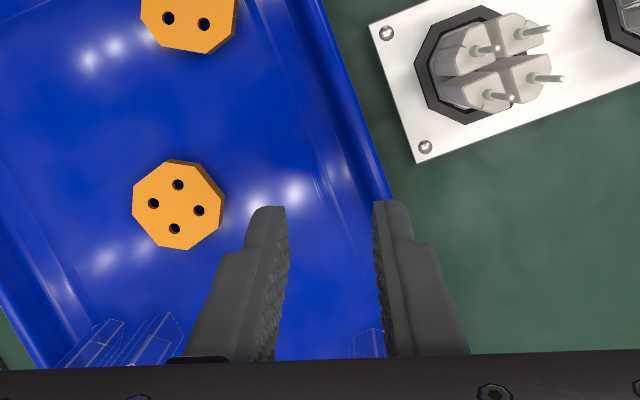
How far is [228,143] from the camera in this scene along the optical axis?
24.6 centimetres

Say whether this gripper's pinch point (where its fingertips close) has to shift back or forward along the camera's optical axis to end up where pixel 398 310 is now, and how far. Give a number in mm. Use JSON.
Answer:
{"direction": "back", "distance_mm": 58}

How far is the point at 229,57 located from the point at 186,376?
189mm

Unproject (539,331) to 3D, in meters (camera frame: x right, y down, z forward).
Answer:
(0.121, 0.073, 0.269)

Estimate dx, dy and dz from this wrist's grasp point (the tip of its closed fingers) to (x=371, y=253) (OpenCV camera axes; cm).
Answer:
(2.4, 1.9, 9.5)

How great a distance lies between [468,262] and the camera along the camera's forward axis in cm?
26.1

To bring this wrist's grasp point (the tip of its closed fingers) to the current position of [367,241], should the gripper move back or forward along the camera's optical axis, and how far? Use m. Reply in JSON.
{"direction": "forward", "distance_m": 0.093}

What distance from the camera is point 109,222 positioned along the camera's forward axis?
0.849ft

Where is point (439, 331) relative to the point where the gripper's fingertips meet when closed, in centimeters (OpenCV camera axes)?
(2.0, 1.7, -6.6)

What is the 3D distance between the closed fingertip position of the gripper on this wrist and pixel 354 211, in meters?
0.090

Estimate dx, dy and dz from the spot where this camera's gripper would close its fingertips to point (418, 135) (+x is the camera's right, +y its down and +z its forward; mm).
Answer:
(44, -41, 71)

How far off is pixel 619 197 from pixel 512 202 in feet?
0.176

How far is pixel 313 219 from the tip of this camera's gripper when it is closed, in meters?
0.091

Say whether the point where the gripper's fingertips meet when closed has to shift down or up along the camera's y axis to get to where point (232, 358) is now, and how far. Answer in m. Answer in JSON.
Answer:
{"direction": "down", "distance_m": 0.021}

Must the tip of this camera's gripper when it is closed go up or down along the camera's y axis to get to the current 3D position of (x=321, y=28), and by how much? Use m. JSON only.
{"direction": "up", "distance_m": 0.084}

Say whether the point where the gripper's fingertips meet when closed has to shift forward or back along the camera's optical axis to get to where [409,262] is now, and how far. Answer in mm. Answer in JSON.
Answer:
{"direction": "back", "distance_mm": 42}

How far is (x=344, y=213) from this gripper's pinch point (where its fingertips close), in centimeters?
9.0

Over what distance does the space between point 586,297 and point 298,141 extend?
176 millimetres

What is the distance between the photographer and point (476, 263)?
0.261 m

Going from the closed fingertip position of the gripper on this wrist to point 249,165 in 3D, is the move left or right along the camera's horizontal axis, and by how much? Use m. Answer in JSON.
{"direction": "left", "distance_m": 0.039}
